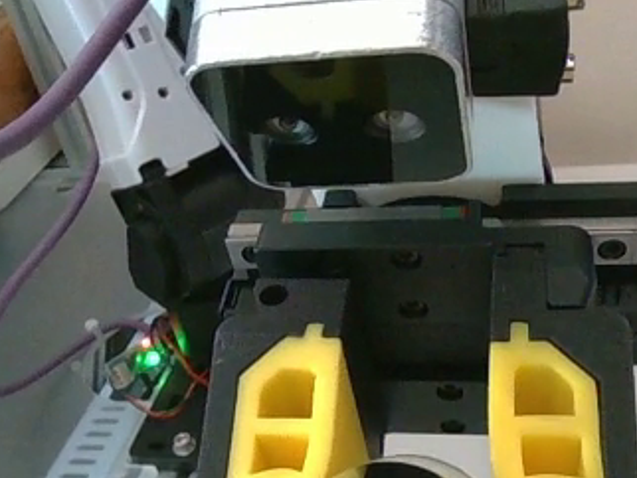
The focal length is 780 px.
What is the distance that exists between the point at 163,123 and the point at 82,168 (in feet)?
1.432

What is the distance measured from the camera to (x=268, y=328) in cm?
15.7

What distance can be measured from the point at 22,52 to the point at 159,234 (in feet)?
1.391

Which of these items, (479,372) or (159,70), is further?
(159,70)

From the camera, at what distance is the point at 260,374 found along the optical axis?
150 mm

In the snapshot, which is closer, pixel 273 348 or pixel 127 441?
pixel 273 348

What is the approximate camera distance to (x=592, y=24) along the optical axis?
65.9 centimetres

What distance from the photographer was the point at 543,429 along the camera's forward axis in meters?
0.130

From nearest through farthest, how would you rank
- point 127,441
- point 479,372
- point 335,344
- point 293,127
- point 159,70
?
point 293,127 → point 335,344 → point 479,372 → point 159,70 → point 127,441

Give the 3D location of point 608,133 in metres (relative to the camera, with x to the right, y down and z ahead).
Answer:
(0.268, -0.098, 0.709)

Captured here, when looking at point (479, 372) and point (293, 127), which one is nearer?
point (293, 127)

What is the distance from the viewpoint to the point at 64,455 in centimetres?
47.1

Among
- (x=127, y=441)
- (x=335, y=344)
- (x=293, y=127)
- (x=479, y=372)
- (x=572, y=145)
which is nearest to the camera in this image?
(x=293, y=127)

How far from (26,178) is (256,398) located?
0.711 metres

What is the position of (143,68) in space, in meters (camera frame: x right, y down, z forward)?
(-0.087, -0.086, 0.405)

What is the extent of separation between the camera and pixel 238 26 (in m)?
0.116

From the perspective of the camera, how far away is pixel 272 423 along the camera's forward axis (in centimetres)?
14.3

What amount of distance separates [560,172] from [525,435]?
56.9 cm

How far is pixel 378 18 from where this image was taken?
0.110 metres

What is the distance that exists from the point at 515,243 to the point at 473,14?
0.057m

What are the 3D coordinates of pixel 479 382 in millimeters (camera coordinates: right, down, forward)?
(37, 33, 173)

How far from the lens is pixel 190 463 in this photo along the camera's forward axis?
1.433ft
